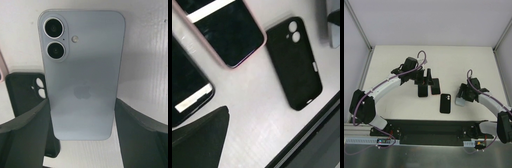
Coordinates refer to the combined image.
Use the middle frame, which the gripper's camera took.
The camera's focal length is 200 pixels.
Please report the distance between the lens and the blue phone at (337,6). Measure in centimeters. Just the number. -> 32.3
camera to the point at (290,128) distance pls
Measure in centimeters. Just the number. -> 36.6
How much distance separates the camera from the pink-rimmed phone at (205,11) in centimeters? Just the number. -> 24.4
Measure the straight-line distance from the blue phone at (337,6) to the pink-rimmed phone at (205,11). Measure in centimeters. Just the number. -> 21.2
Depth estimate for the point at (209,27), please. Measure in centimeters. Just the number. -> 25.0
